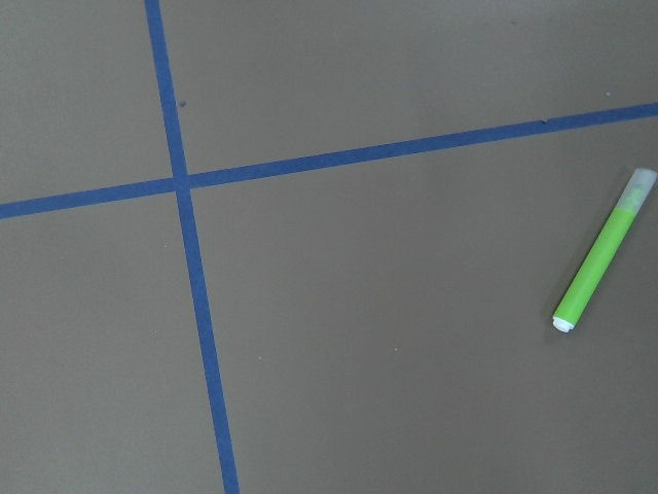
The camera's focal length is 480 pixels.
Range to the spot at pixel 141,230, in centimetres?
It's about 33.6 cm away.
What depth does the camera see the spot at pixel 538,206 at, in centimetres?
It's 35.5 cm away.
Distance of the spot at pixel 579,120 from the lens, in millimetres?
The spot at pixel 579,120 sits about 359 mm away.
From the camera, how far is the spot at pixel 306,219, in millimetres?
344 mm, roughly.
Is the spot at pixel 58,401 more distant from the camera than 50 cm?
no
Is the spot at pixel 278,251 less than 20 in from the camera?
yes
